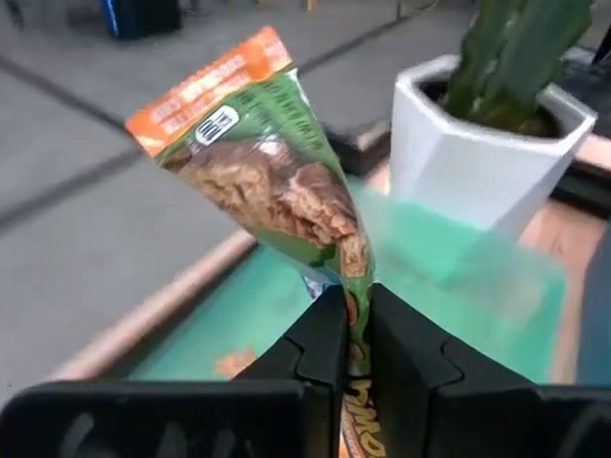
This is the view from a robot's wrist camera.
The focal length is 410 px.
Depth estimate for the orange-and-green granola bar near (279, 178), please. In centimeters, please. 11.3 centimeters
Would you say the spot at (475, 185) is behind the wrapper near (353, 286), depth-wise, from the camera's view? yep
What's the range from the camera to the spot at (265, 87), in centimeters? 11.8 centimeters
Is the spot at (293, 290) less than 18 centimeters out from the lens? nope
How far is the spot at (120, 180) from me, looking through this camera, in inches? 73.3 inches
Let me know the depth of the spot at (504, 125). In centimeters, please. 28.2 centimeters
